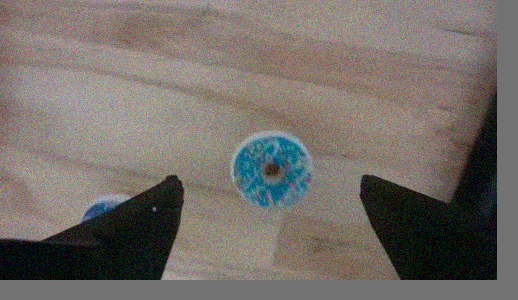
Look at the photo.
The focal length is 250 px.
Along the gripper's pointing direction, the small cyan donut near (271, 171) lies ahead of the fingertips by 3.6 cm.
